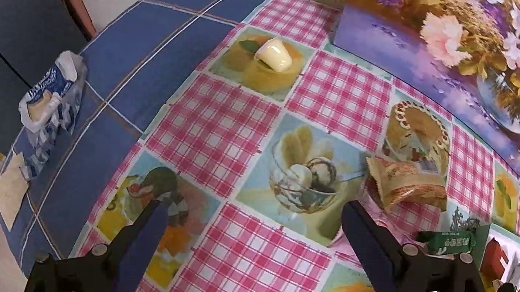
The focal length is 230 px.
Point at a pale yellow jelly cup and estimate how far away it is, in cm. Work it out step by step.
Location: (272, 54)
Endpoints: (268, 67), (284, 43)
Span in pixels = sqrt((284 - 268)**2 + (67 - 43)**2) = 29 px
Actual span ~ 3.6 cm
Depth = focal length * actual span / span in pixels = 230 * 3.6 / 29 = 28.6 cm
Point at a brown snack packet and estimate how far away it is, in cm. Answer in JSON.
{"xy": [405, 185], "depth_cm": 17.9}
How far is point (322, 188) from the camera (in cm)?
22.5
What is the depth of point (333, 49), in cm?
31.1
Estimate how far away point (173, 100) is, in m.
0.278
